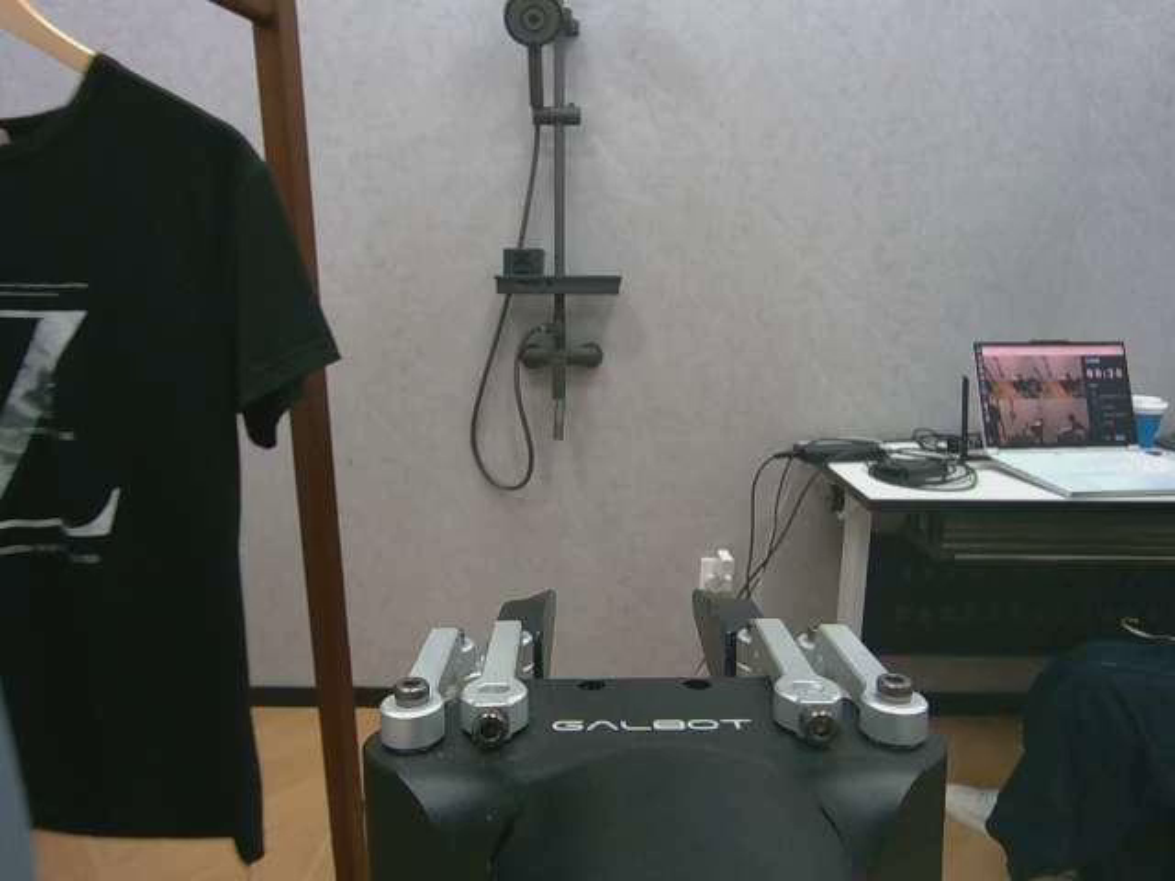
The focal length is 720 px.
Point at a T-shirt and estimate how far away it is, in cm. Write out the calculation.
Pixel: (160, 316)
Endpoints: (168, 94), (168, 836)
Apparent size = 836 - 94 = 742 px
True size: about 61.1 cm
Depth = focal length * true size / apparent size = 720 * 61.1 / 742 = 59.3 cm
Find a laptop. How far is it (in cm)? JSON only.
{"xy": [1054, 399], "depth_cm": 149.3}
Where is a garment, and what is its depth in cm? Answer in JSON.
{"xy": [1087, 799], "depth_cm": 100.6}
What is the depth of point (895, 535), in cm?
158.8
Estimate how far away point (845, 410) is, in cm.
174.1
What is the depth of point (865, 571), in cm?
155.1
